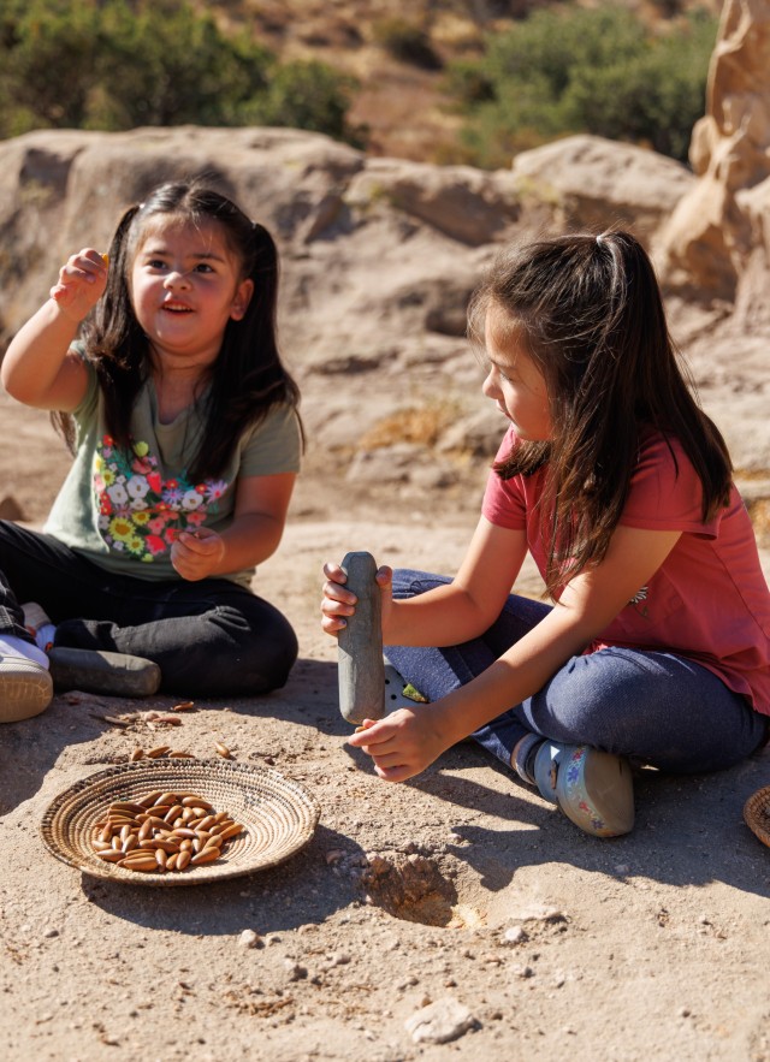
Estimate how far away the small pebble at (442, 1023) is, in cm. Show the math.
Opposite edges: (411, 1039), (469, 1008)
Physical size ≈ 10.5 cm
Size in pixels = √((469 − 411)² + (1039 − 1008)²) = 66 px
Focal length ≈ 1220 px
Distance from the camera = focal length × physical size / size in pixels = 1220 × 10.5 / 66 = 194.1 cm
